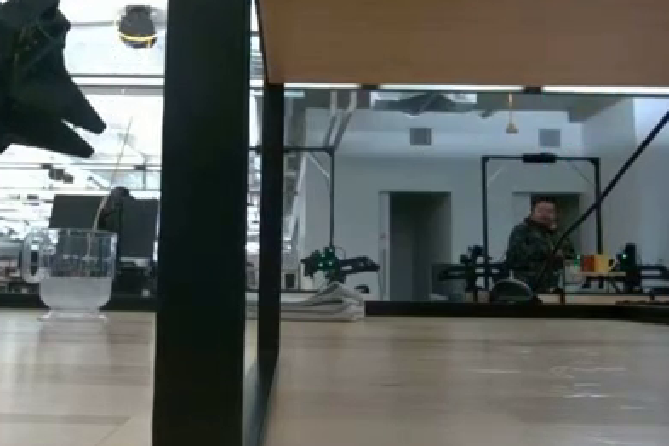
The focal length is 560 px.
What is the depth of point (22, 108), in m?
0.500
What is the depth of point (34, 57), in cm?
43.0
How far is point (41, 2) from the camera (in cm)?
40.6
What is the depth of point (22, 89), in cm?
43.1
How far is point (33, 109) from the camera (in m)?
0.500
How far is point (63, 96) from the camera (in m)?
0.455
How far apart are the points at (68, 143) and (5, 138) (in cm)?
5.3
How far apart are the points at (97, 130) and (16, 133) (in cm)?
7.6
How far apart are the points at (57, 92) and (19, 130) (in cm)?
6.0
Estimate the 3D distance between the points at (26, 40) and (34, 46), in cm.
1.1
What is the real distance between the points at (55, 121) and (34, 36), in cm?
8.7
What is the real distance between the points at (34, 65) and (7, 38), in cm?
4.0
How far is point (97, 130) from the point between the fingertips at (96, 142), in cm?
2.3
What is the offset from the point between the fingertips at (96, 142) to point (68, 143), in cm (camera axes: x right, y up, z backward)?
-2.7, 0.0, -0.7
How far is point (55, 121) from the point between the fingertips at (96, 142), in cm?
4.8
